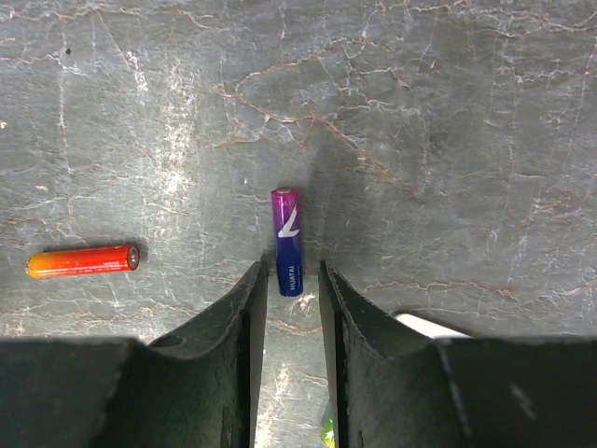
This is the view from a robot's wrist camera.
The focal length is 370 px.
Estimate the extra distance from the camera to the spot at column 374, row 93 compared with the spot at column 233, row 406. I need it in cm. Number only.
6.1
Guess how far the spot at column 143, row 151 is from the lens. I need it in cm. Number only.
13.8
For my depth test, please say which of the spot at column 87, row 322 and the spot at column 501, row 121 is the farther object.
spot at column 87, row 322
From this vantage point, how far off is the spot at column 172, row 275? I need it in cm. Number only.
15.5
